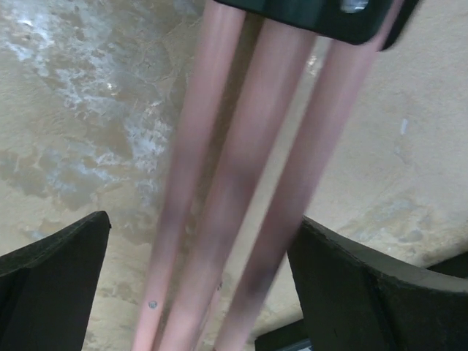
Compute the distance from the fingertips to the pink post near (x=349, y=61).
9.5 centimeters, roughly.

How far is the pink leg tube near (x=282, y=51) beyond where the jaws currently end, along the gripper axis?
1.6 centimeters forward.

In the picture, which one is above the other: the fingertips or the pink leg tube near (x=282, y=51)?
The pink leg tube near (x=282, y=51) appears above the fingertips in the picture.

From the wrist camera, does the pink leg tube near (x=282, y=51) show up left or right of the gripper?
It's right for the pink leg tube near (x=282, y=51).

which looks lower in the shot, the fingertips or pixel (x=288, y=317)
Pixel (x=288, y=317) is lower in the shot.

